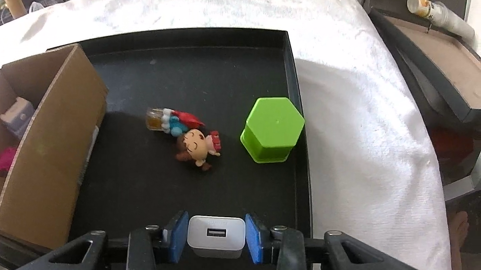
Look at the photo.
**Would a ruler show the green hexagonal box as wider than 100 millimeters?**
No

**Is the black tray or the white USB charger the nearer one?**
white USB charger

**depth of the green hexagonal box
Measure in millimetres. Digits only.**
210

